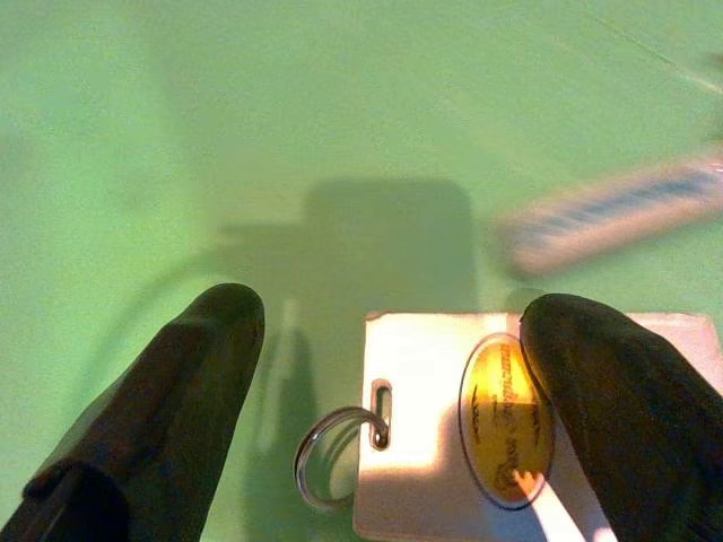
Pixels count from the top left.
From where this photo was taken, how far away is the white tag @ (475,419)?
98 millimetres
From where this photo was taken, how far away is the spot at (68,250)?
146 millimetres
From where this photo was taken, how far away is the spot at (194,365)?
69 millimetres
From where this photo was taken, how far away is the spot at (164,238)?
140 millimetres
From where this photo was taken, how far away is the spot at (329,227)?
132 millimetres
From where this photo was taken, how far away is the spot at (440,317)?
109 millimetres
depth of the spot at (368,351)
108 millimetres
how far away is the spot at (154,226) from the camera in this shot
142 millimetres
